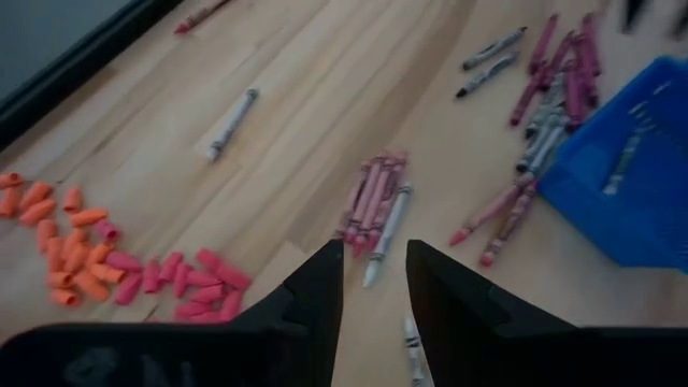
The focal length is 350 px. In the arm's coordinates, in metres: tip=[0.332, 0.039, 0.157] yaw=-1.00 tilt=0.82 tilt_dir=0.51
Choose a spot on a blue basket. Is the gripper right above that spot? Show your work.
Blue basket: pixel (630, 171)
Going straight down, the gripper lands at: (347, 322)
Error right in the picture ≈ 0.248 m
Error up in the picture ≈ 0.125 m
Picture right, in the arm's axes = (cos(yaw), sin(yaw)) = (cos(-1.00), sin(-1.00)) = (0.540, -0.841)
Picture up, in the arm's axes = (-sin(yaw), cos(yaw)) = (0.841, 0.540)
Move = error right × picture right + error up × picture up = 0.248 × (0.540, -0.841) + 0.125 × (0.841, 0.540) = (0.239, -0.141) m
Goal = tip + move = (0.332, 0.039) + (0.239, -0.141) = (0.571, -0.102) m
Length of the move = √(0.239² + (-0.141)²) = 0.277 m
Lined up (within 0.02 m)? 0.277 ≥ 0.02, so no
